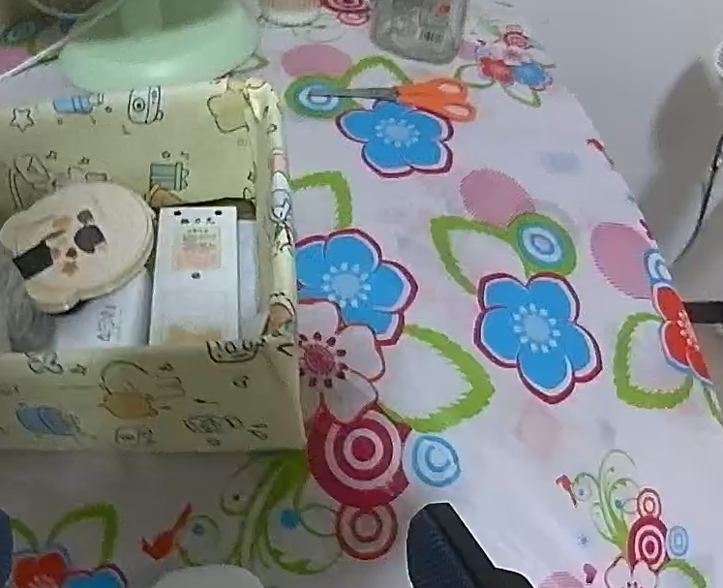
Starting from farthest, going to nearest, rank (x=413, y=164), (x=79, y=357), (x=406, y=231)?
(x=413, y=164)
(x=406, y=231)
(x=79, y=357)

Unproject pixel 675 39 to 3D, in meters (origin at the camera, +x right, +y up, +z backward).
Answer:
(0.433, 0.334, -0.660)

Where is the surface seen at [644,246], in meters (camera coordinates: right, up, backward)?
(0.208, 0.038, -0.399)

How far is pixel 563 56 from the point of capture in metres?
0.677

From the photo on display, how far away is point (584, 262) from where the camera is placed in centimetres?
38.1

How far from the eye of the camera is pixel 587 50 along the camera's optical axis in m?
0.671

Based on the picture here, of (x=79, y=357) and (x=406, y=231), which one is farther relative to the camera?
(x=406, y=231)

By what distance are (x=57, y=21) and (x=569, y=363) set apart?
1.799 ft

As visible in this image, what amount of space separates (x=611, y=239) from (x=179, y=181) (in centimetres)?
29.1

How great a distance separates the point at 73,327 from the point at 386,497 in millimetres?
176

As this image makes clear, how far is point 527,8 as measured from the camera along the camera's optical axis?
61.8 centimetres

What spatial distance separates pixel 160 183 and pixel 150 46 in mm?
195

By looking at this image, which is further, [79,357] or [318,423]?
[318,423]

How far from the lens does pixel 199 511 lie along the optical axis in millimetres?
259

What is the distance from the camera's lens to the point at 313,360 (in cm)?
31.3

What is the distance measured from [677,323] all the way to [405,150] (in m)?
0.222

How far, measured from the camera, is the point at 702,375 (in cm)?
34.4

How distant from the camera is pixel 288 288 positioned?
0.215 meters

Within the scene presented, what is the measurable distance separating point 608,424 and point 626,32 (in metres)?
0.559

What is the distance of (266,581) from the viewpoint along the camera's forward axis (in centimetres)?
24.5

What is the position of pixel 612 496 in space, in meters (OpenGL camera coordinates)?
(0.141, -0.102, -0.290)

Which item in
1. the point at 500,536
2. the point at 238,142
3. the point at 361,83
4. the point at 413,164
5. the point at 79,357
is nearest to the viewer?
the point at 79,357
